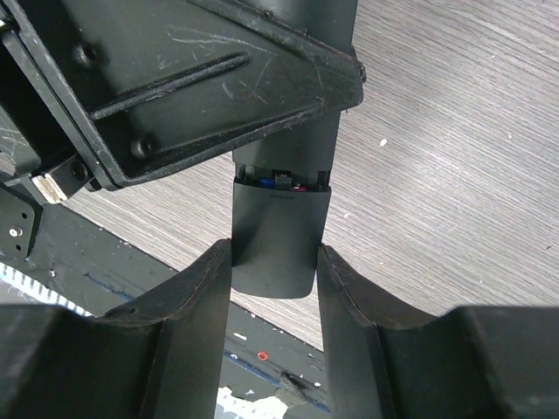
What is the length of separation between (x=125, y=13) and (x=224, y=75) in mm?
31

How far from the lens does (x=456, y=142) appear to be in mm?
234

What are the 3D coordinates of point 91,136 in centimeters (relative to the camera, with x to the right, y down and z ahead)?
(-5.5, -2.1, 9.9)

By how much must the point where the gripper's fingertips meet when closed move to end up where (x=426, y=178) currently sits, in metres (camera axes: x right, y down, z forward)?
(0.108, -0.040, 0.097)

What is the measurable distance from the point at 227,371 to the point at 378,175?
247 mm

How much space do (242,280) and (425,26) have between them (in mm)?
195

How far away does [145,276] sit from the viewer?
13.00 inches

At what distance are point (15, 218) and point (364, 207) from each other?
1.084ft

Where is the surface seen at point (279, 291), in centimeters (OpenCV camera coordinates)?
(-0.1, 3.7, 15.2)

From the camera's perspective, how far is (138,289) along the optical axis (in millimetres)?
337

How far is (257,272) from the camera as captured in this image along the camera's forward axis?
0.482 feet

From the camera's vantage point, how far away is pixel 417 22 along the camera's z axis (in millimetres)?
216

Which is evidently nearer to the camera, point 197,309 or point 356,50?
point 197,309

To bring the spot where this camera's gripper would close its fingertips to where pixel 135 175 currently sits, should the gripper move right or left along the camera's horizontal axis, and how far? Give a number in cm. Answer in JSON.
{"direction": "left", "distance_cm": 4.3}

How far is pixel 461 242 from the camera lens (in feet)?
0.840

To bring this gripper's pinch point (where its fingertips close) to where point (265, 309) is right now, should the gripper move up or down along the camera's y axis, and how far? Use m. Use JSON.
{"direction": "down", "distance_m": 0.074}

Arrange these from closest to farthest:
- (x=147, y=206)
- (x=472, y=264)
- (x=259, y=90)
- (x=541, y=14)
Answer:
(x=259, y=90), (x=541, y=14), (x=472, y=264), (x=147, y=206)

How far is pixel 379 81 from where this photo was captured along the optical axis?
23.2cm

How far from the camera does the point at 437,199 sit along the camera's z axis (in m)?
0.250

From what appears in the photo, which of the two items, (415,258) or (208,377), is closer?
(208,377)

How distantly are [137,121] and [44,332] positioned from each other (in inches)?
3.53

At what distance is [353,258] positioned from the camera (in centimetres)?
28.0

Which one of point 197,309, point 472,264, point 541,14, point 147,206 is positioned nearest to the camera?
point 197,309

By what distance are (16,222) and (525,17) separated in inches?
17.49

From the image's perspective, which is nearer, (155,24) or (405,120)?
(155,24)

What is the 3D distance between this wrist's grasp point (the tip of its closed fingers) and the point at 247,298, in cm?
18.0

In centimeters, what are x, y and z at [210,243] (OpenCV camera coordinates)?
(-6.3, 3.0, 30.4)
